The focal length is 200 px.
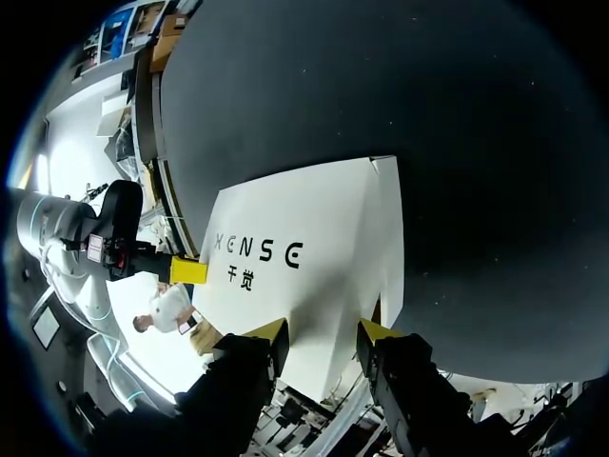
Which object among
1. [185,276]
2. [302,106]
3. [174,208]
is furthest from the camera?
[174,208]

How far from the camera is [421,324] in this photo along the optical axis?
0.173m

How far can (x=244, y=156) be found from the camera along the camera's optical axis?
231mm

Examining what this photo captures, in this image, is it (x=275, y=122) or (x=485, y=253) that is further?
(x=275, y=122)

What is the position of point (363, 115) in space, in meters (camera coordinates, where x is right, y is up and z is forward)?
(0.033, 0.095, 0.125)

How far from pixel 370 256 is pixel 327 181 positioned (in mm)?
53

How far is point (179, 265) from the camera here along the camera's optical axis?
0.220 metres

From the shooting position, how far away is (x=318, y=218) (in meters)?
0.120

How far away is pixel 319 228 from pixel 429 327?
15.5 centimetres

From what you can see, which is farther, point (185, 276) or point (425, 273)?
point (185, 276)

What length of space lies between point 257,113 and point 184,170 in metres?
0.361

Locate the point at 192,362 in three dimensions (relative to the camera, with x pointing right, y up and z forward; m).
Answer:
(-2.060, -1.944, 2.360)

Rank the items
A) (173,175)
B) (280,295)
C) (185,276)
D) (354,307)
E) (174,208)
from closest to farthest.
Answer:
(354,307)
(280,295)
(185,276)
(173,175)
(174,208)

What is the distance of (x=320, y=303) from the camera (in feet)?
0.354

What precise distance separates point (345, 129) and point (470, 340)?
0.746ft

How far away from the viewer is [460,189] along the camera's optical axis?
107 mm

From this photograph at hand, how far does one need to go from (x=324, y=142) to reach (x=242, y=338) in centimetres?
15.5

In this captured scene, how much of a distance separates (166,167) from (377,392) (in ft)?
4.835

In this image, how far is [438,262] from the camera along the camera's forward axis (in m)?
0.139

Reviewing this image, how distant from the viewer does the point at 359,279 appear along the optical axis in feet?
0.350

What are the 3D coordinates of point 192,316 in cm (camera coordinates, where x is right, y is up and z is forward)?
(-200.7, -116.7, 257.5)

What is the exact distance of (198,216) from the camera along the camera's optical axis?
45.1cm

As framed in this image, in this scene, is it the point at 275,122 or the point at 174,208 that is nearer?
the point at 275,122
